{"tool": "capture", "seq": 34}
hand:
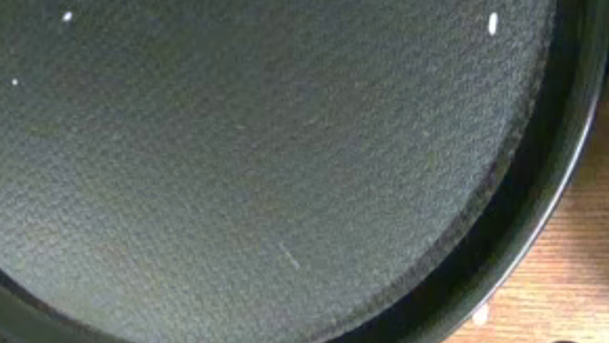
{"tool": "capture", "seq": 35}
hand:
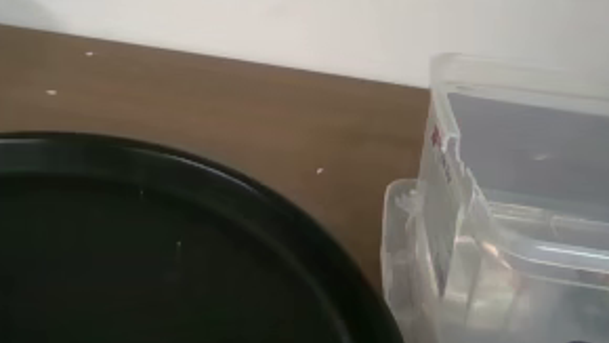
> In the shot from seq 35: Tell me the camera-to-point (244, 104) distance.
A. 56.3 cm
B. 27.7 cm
A.
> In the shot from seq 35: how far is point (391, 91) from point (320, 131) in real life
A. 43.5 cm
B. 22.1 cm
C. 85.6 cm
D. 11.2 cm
D.
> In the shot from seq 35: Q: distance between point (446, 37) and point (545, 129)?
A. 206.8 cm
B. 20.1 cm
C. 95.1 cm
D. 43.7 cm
B.
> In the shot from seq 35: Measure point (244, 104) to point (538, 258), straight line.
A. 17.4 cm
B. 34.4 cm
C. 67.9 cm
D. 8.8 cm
B.
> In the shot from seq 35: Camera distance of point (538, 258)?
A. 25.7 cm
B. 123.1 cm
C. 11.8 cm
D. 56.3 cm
A.
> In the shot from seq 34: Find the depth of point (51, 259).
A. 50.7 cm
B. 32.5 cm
B.
